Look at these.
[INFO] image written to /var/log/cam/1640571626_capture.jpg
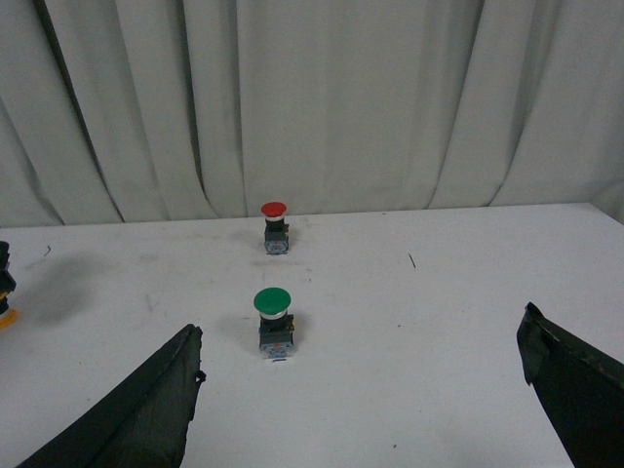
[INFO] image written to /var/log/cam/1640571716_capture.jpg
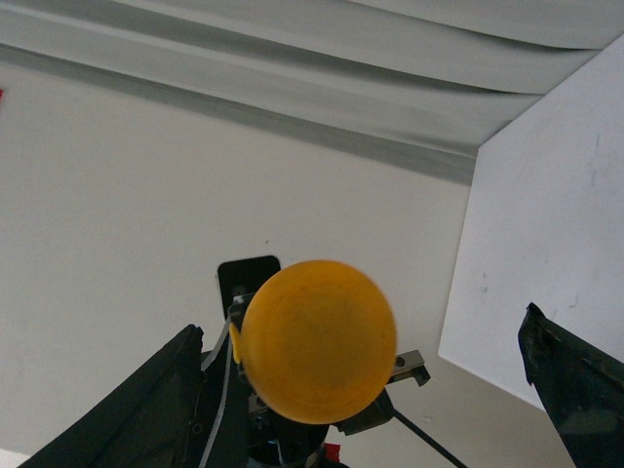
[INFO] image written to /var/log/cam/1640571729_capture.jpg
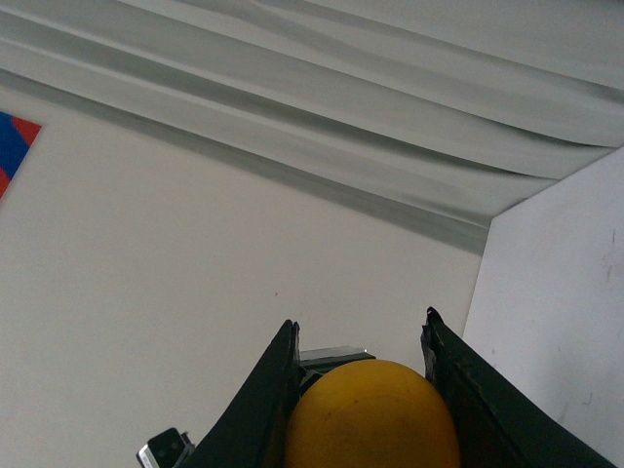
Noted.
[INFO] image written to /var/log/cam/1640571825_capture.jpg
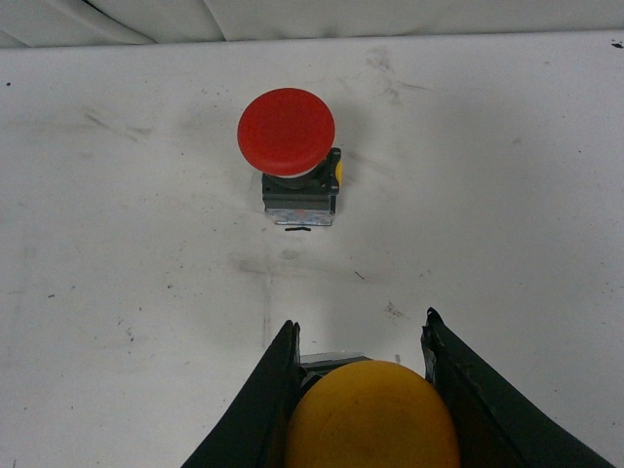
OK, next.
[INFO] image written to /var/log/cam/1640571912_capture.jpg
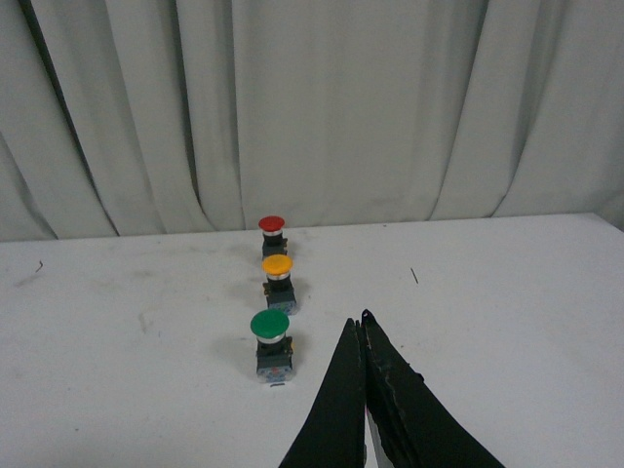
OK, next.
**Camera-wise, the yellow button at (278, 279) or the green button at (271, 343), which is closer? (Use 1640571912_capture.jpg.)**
the green button

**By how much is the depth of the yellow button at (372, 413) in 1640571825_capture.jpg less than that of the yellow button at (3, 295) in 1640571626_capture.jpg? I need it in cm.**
38.3 centimetres

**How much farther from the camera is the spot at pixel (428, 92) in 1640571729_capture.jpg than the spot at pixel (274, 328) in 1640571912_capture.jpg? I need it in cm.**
12.6 centimetres

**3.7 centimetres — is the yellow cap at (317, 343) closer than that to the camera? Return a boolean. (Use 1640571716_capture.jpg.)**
false

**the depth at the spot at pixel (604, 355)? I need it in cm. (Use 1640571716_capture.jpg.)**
8.0 centimetres

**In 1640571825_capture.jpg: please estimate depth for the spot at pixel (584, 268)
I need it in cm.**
19.9 centimetres

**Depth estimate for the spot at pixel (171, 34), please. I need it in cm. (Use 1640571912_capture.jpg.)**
51.1 centimetres

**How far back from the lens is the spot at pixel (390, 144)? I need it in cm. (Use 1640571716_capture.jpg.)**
86.7 centimetres

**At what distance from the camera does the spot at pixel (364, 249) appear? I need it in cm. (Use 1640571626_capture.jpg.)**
61.7 centimetres

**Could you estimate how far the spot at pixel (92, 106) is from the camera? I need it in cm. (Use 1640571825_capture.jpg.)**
25.1 centimetres

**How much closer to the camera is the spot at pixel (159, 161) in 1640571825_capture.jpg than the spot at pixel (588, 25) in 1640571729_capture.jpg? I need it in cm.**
11.7 centimetres

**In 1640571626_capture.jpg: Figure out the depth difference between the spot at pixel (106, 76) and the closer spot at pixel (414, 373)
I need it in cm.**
15.1 centimetres

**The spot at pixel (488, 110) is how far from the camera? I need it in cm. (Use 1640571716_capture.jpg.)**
69.7 centimetres

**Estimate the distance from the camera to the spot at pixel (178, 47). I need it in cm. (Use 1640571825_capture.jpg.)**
26.0 centimetres

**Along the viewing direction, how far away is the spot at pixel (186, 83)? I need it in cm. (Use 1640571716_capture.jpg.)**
79.2 centimetres

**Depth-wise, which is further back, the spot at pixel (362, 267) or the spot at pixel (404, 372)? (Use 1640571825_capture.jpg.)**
the spot at pixel (362, 267)

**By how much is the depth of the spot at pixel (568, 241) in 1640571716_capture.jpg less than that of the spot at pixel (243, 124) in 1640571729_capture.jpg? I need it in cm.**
23.4 centimetres

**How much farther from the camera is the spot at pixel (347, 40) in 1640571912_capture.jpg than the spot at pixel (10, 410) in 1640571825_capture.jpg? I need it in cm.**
32.2 centimetres

